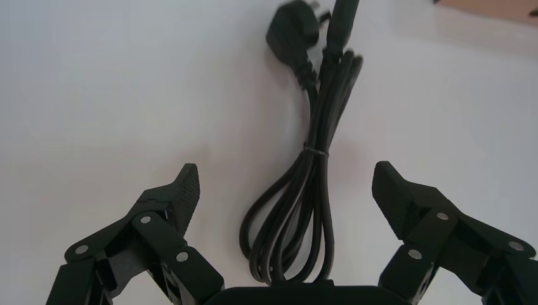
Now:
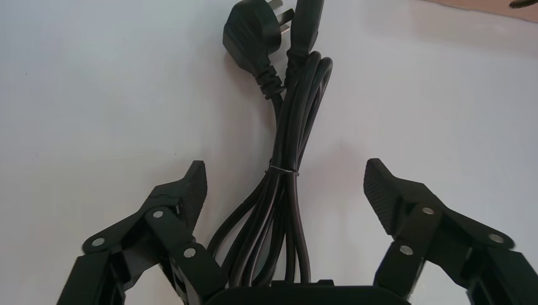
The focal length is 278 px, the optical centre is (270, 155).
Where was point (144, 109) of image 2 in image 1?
[188, 99]
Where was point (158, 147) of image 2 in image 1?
[199, 133]
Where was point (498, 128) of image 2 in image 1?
[499, 131]
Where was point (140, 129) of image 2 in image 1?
[184, 117]
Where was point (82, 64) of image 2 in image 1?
[139, 58]
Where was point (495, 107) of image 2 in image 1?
[496, 112]
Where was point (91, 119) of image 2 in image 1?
[143, 105]
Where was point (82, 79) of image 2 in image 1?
[138, 71]
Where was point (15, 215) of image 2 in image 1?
[80, 184]
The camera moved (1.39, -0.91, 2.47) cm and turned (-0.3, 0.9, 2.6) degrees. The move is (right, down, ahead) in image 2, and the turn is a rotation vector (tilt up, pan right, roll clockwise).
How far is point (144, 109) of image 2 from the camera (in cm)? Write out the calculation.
Match in image 1: (188, 99)
Lens distortion: small
Without the rotation = (188, 99) rotated by (0.3, -0.9, -2.6) degrees = (181, 101)
Parallax in x = 181 − 144 = 37 px
Pixels from centre = 181 − 270 = -89 px
Depth = (focal length × move right − pixels from centre × move ahead) / parallax = (278 × 1.39 − (-89) × 2.47) / 37 = (386.42 − (-219.83)) / 37 = 606.25 / 37 = 16.4 cm
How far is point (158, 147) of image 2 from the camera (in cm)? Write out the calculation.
Match in image 1: (199, 133)
Lens distortion: small
Without the rotation = (199, 133) rotated by (0.3, -0.9, -2.6) degrees = (193, 135)
Parallax in x = 193 − 158 = 35 px
Pixels from centre = 193 − 270 = -77 px
Depth = (focal length × move right − pixels from centre × move ahead) / parallax = (278 × 1.39 − (-77) × 2.47) / 35 = (386.42 − (-190.19)) / 35 = 576.61 / 35 = 16.5 cm
